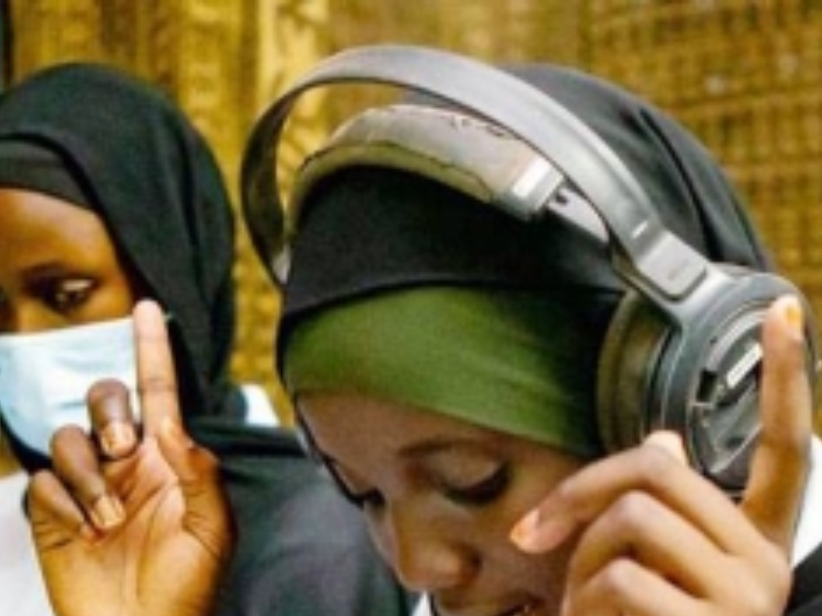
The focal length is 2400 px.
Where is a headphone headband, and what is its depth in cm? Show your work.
Position in the image: (508, 113)
Opposite edges: (267, 110), (708, 264)
Span in the image = sqrt((708 - 267)**2 + (264 - 110)**2) = 467 px
True span ~ 17.1 cm
Distance = focal length * true span / span in the image = 2400 * 17.1 / 467 = 87.9 cm
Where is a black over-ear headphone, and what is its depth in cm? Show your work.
Position in the image: (564, 180)
Opposite edges: (306, 75), (753, 383)
Span in the image = sqrt((753 - 306)**2 + (383 - 75)**2) = 543 px
True span ~ 20.0 cm
Distance = focal length * true span / span in the image = 2400 * 20.0 / 543 = 88.4 cm
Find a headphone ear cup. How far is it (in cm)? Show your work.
Position in the image: (690, 372)
Opposite edges: (631, 446), (732, 267)
Span in the image = sqrt((732 - 631)**2 + (446 - 267)**2) = 206 px
True span ~ 7.6 cm
Distance = focal length * true span / span in the image = 2400 * 7.6 / 206 = 88.5 cm
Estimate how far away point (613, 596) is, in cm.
77.8
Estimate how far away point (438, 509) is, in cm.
94.2
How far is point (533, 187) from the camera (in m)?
0.877
